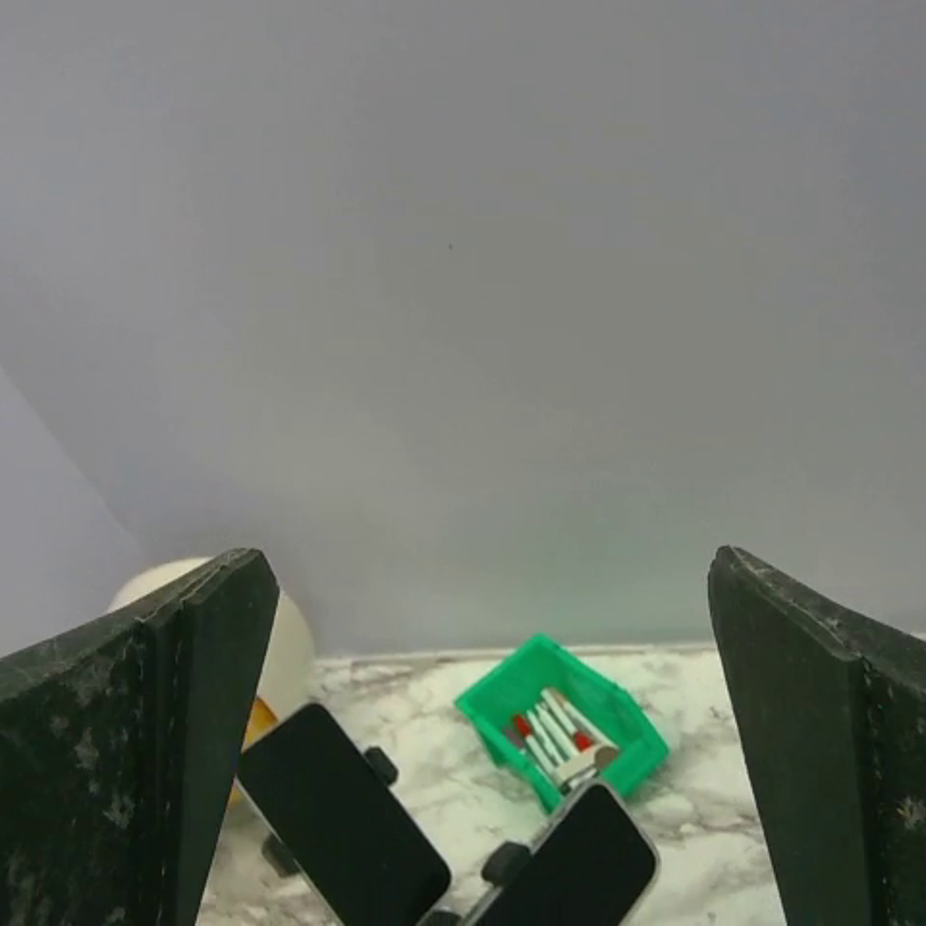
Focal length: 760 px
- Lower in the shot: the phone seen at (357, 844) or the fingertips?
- the phone seen at (357, 844)
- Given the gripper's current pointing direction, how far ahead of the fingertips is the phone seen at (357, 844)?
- 1.5 inches
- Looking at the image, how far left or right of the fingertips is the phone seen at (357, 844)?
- left: 3.5 inches
